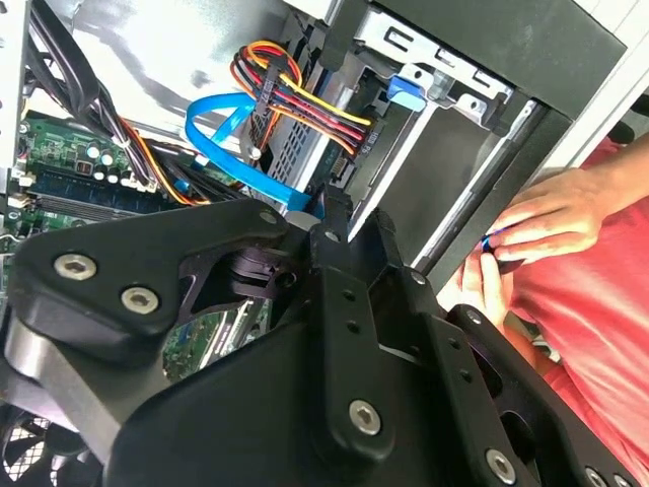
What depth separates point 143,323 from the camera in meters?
0.064

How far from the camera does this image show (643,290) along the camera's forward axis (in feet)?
1.854

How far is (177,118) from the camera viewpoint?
31.0 cm

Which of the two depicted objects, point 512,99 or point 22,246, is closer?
point 22,246

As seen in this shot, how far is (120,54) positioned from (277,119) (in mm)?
124

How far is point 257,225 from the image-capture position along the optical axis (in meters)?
0.105

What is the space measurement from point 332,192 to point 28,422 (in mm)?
358

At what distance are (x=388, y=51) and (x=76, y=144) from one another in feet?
0.784

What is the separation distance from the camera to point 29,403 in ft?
0.234

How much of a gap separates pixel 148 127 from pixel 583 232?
0.436 meters

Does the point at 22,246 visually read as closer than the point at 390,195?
Yes

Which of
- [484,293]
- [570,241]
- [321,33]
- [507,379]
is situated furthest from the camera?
[484,293]

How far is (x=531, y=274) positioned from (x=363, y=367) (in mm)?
704

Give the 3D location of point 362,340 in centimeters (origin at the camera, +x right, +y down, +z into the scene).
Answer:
(0.8, 1.9, 7.9)

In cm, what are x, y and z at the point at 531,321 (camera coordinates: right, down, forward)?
(38.2, 14.5, 72.9)

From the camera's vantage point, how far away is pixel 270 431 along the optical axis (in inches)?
2.42

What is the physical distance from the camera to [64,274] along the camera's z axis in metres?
0.065

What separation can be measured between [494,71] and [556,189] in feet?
1.100

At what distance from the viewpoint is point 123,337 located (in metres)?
0.063

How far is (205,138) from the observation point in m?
0.159

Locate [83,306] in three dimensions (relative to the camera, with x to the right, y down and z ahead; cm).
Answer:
(-3.7, 1.0, 6.2)

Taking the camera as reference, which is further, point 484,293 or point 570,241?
point 484,293

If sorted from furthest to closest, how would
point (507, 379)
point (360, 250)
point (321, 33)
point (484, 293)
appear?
point (484, 293) > point (321, 33) > point (360, 250) > point (507, 379)
